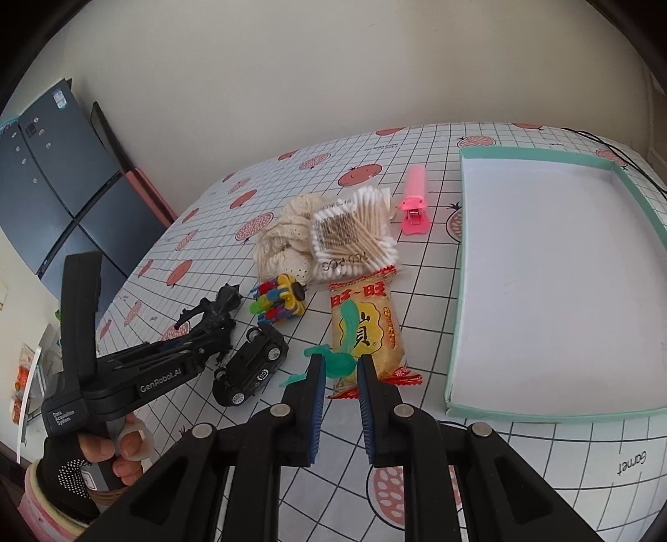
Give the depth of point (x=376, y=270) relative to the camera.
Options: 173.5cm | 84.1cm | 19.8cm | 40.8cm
19.8cm
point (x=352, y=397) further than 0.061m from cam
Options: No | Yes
Yes
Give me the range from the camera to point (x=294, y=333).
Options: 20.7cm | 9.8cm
20.7cm
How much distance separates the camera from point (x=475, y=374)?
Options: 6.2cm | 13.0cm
13.0cm
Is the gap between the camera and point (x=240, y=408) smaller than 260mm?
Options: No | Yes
Yes
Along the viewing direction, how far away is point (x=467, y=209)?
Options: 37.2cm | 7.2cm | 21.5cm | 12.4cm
21.5cm
